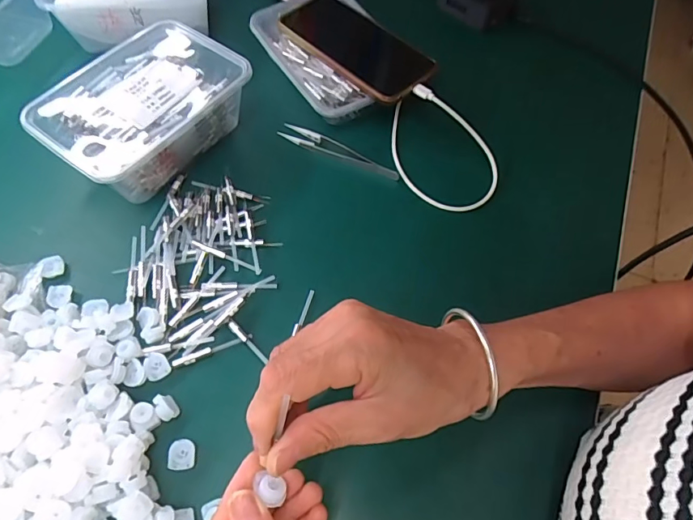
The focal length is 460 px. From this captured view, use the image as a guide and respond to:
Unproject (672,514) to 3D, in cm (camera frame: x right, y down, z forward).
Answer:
(13.8, 10.8, 19.6)

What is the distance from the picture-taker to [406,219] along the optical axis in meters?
0.42

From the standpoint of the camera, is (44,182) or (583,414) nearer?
(583,414)

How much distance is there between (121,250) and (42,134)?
11.1 centimetres

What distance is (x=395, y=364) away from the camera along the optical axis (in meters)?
0.21

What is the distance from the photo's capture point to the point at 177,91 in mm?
406

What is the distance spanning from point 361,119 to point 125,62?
226 millimetres

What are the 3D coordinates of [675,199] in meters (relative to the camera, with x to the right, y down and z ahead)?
(1.030, -0.189, 1.456)

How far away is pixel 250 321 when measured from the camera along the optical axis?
0.36 m

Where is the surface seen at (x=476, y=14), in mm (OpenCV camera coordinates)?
(154, -290, 550)

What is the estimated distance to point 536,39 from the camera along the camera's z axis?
0.54 m

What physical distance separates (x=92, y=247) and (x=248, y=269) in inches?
5.49

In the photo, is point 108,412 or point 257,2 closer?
point 108,412

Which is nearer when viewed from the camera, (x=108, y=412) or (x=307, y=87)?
(x=108, y=412)

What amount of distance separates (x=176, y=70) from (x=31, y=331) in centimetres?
25.1

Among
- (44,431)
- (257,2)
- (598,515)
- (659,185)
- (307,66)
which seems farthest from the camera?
(659,185)

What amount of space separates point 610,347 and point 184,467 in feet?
0.94

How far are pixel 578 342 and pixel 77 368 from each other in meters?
0.33

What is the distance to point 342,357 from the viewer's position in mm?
206

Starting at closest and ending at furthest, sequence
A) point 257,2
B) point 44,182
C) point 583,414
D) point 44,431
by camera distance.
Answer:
point 44,431, point 583,414, point 44,182, point 257,2

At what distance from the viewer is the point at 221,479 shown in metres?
0.31

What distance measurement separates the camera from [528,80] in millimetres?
560

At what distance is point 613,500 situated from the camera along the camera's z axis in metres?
0.22
